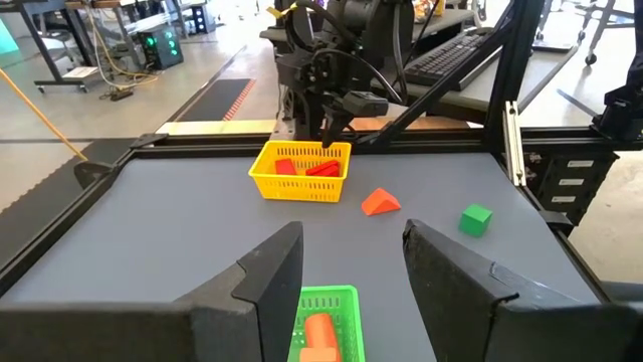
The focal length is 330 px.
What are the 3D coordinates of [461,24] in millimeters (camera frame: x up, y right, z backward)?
(527, 455, -1066)

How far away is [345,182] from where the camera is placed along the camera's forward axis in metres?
0.578

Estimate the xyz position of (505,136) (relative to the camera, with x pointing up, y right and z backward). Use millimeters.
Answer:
(87, 330, -587)

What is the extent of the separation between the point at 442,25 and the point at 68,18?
13.470ft

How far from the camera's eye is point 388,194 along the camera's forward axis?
0.521 m

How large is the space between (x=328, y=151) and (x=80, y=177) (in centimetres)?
47.4

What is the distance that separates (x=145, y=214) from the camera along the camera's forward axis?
0.524 metres

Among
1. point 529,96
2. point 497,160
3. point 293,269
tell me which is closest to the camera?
point 293,269

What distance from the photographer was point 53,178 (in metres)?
2.162

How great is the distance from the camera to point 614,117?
61.1 centimetres

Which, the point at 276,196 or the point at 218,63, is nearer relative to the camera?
the point at 276,196

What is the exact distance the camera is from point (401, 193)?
54.3 cm

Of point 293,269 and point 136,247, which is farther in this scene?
point 136,247

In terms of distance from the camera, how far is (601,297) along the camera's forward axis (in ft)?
1.211

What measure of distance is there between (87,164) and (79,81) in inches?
144.27

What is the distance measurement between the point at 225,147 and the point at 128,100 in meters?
3.291

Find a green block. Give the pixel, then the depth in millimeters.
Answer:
[475, 218], 444 millimeters

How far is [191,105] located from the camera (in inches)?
121.85
